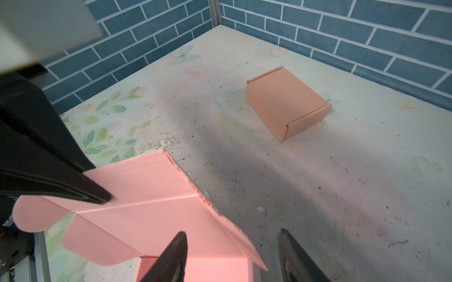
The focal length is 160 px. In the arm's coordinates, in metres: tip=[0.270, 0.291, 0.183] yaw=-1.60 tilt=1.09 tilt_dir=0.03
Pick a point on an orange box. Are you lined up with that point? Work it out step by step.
Orange box: at (291, 108)
Spot straight below the gripper: (242, 257)
Gap right in the picture ≈ 0.111 m
Gap up in the picture ≈ 0.230 m
Picture right, in the arm's axes = (cos(yaw), sin(yaw)) = (cos(-1.60), sin(-1.60)) = (-0.029, -1.000)
Picture up, in the arm's axes = (-sin(yaw), cos(yaw)) = (1.000, -0.029)
Move = gap right × picture right + gap up × picture up = 0.111 × (-0.029, -1.000) + 0.230 × (1.000, -0.029) = (0.227, -0.118) m
New position = tip + move = (0.270, 0.291) + (0.227, -0.118) = (0.497, 0.173) m
Length of the move = √(0.227² + (-0.118)²) = 0.256 m
Lined up (within 0.02 m)? 0.256 ≥ 0.02, so no
